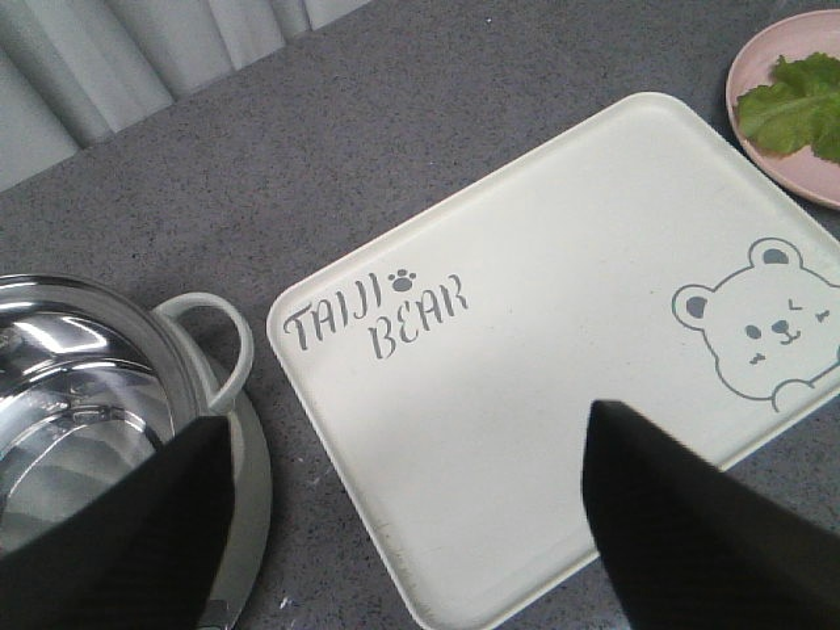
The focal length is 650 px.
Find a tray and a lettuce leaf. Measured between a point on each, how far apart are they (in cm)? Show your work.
Tray: pixel (628, 265), depth ≈ 47.8 cm
Lettuce leaf: pixel (789, 114), depth ≈ 50.0 cm
Offset in the image plane ≈ 17.4 cm
Depth offset = 50.0 - 47.8 = 2.2 cm
Total distance = √(offset in the image plane² + depth offset²) = √(17.4² + 2.2²) = 17.5 cm
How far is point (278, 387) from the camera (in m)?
0.47
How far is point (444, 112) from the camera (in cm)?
57.3
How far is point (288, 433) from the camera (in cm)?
45.5
